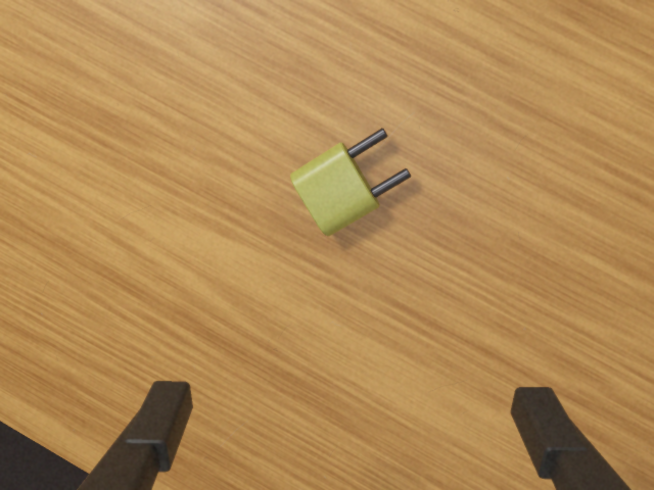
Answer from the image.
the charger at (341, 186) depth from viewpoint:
19.9 centimeters.
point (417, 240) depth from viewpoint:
21.2 centimeters.
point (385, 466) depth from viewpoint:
23.5 centimeters.
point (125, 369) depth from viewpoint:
24.9 centimeters.
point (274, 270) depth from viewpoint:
22.6 centimeters.
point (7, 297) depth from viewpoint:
25.3 centimeters.
